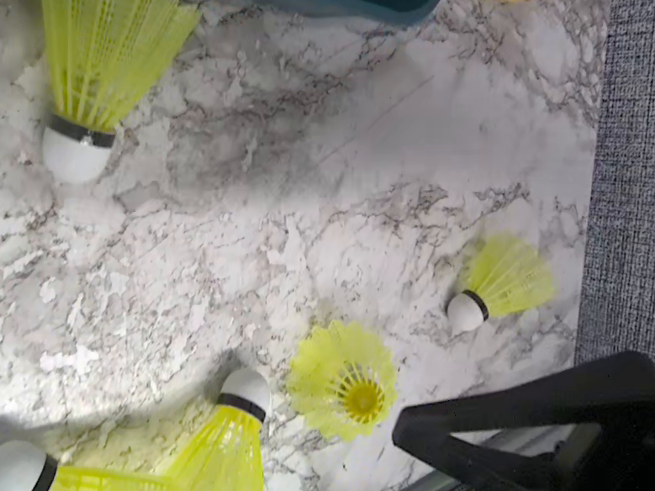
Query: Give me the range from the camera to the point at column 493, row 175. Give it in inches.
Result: Looks like 19.7 in.
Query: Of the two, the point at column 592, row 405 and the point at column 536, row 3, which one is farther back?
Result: The point at column 536, row 3, it's more distant.
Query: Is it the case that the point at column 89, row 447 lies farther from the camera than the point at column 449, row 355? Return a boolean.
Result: False
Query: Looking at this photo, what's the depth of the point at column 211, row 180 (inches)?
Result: Estimated at 10.9 in.
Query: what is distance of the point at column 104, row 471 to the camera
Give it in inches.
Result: Approximately 9.2 in.
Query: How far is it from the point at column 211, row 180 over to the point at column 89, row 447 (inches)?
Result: My estimate is 5.1 in.
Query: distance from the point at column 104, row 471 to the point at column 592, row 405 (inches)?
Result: 7.2 in or so.
